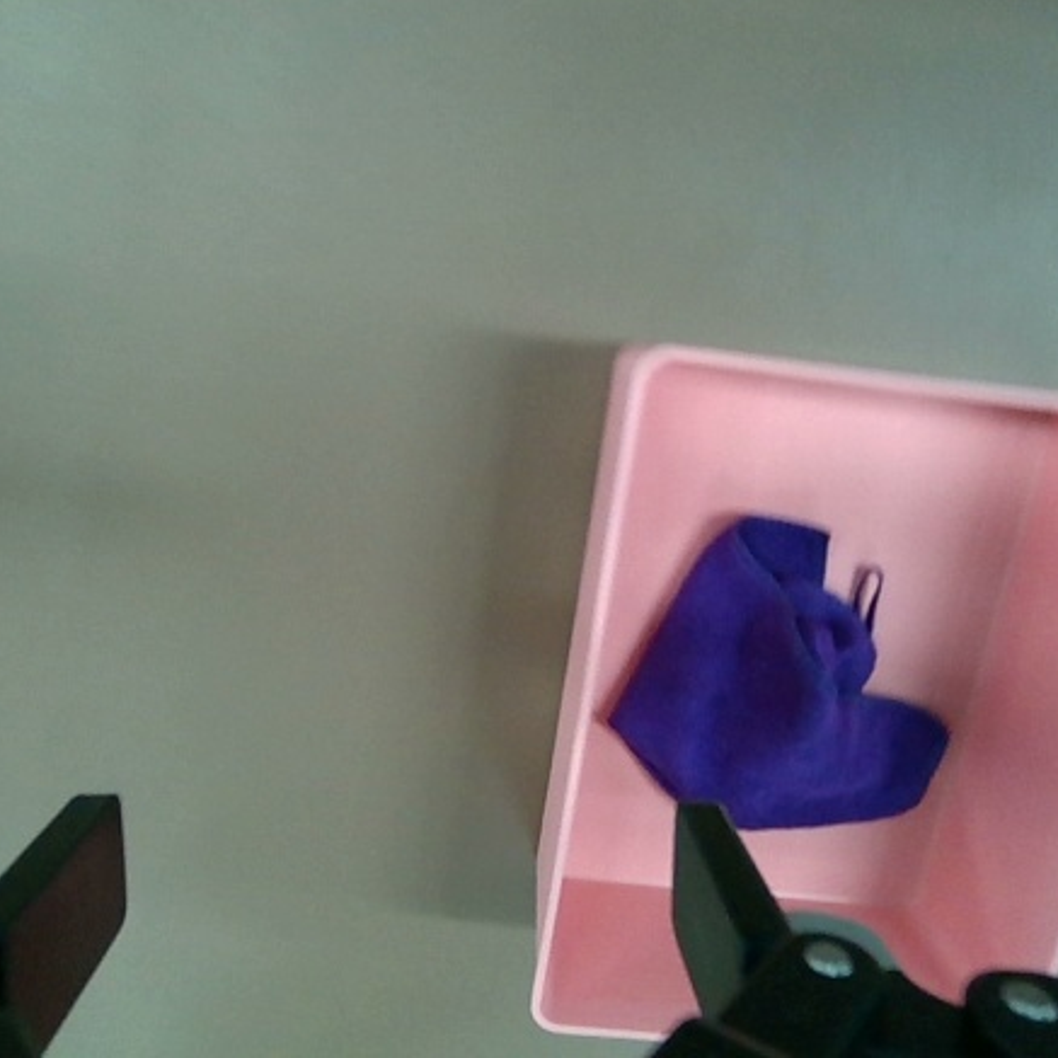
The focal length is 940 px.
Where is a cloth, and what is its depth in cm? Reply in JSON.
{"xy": [746, 713], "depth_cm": 47.2}
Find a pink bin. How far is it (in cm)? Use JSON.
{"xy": [1032, 524], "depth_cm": 47.2}
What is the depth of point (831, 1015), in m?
0.10
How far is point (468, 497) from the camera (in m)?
0.47
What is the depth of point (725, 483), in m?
0.47
